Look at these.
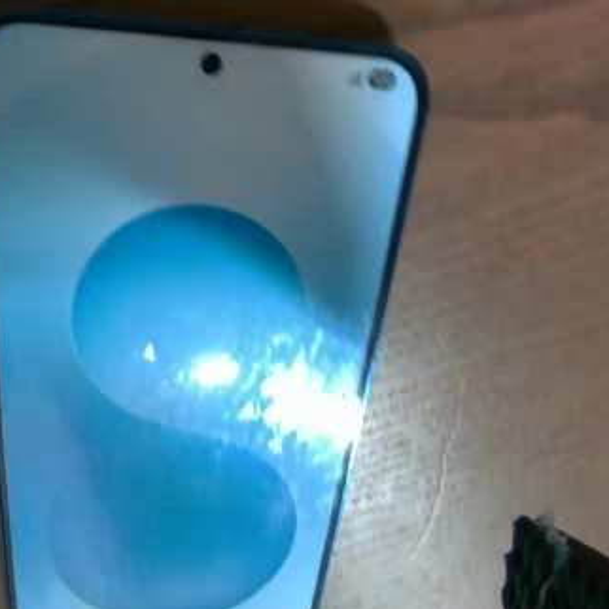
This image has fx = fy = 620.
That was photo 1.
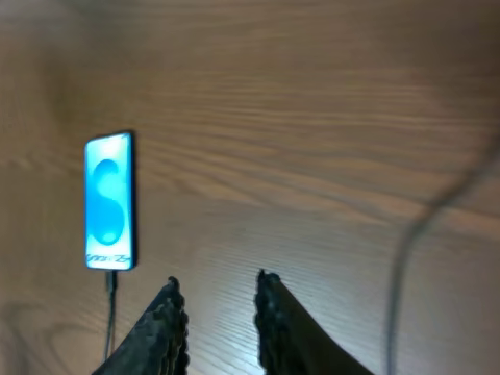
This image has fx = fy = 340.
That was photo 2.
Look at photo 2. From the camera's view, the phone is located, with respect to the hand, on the left.
